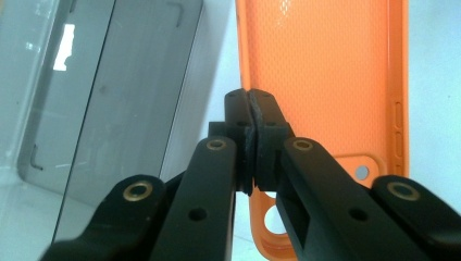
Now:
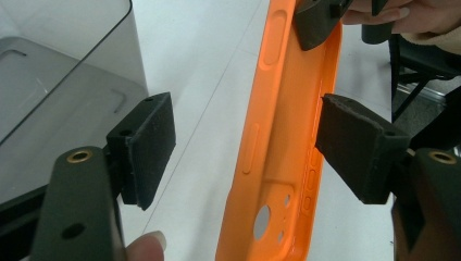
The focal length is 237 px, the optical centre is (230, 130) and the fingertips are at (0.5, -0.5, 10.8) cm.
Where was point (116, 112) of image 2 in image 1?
[179, 26]
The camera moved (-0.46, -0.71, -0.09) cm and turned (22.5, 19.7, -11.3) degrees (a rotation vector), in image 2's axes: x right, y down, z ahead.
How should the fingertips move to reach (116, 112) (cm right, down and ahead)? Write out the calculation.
In image 1: (179, 26)
Lens distortion: small
Without the rotation = (179, 26) rotated by (-22.5, -19.7, 11.3) degrees = (107, 103)
Shift in x = 107 − 116 = -9 px, too small to triangulate
Depth by eye ≈ 18.4 cm
Right of the camera = (x − centre x) × depth ÷ focal length = (116 − 230) × 18.4 ÷ 237 = -8.9 cm
Down from the camera = (y − centre y) × depth ÷ focal length = (112 − 130) × 18.4 ÷ 237 = -1.4 cm
Offset = (right, down, depth) − fingertips = (-8.9, -1.4, 18.4) − (0.5, -0.5, 10.8) = (-9.4, -0.9, 7.6) cm
Between the fingers? no
